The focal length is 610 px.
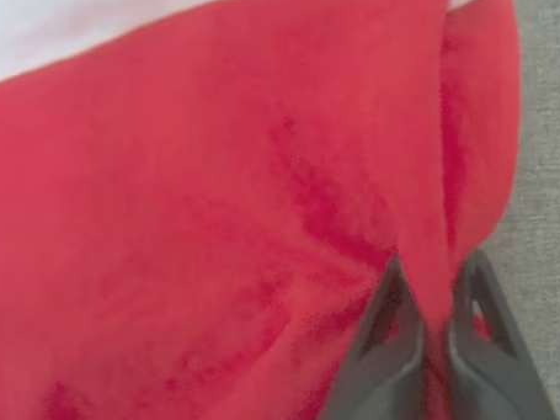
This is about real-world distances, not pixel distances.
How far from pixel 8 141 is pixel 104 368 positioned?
0.177 feet

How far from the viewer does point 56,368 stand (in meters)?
0.139

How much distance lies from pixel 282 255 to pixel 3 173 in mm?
62

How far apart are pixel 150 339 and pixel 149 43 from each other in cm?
6.4

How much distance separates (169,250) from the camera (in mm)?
140

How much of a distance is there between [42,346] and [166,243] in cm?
3.3

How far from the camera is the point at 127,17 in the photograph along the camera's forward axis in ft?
0.490

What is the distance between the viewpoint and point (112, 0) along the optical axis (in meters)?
0.149

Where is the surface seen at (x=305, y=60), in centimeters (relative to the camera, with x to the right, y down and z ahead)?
(0.6, -3.2, 13.4)

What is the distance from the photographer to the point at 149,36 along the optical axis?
14.8 centimetres

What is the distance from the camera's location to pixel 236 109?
0.454 ft

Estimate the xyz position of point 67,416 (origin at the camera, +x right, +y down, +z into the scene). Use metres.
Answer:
(-0.043, 0.043, 0.138)

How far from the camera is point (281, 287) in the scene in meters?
0.134

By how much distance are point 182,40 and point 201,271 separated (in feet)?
0.168

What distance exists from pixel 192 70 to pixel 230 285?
0.047 m

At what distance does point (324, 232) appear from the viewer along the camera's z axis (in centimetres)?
12.9

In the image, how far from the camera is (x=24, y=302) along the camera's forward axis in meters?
0.144

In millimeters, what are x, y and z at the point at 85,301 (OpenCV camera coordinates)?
(-39, 19, 141)
